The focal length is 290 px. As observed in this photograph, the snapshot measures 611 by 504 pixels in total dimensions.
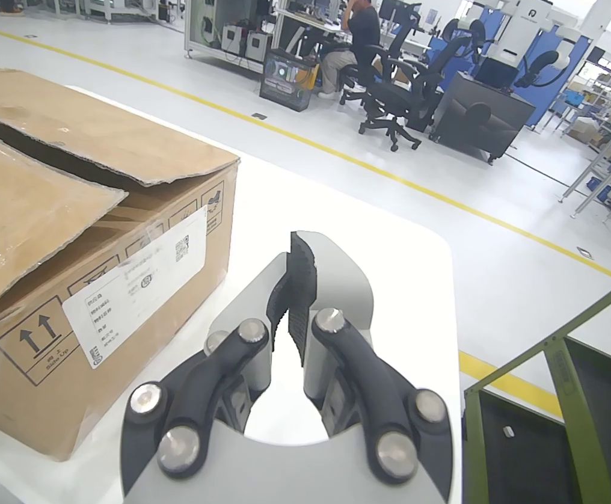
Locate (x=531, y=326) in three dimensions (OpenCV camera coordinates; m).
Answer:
(1.147, 0.380, 1.465)

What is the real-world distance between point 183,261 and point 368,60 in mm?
3470

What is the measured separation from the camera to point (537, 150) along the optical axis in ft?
13.108

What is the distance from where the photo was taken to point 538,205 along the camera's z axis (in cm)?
263.1

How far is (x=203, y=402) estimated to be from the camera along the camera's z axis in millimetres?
64

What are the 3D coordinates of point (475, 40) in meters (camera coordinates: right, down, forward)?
(1.606, -1.997, 2.680)

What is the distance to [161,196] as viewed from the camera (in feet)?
0.656

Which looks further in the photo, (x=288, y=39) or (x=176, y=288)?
(x=288, y=39)

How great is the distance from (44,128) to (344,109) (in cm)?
337.0

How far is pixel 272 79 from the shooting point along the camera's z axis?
275.8 centimetres

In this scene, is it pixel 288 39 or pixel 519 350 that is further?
pixel 288 39

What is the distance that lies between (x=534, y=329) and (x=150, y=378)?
1780 mm

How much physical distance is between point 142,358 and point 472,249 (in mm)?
1969

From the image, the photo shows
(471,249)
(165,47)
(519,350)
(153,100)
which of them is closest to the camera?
(519,350)

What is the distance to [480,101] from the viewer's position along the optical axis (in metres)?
2.835

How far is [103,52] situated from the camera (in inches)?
110.07

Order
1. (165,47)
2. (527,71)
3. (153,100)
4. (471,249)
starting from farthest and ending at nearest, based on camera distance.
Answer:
(165,47) → (527,71) → (153,100) → (471,249)

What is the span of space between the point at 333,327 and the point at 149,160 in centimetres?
18.4

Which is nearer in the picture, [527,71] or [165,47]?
[527,71]

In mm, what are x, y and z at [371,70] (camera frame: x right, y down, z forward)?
(674, -1906, 3036)

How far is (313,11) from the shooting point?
284.4cm

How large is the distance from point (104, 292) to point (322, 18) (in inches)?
141.88

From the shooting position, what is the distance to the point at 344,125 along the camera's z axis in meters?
2.802
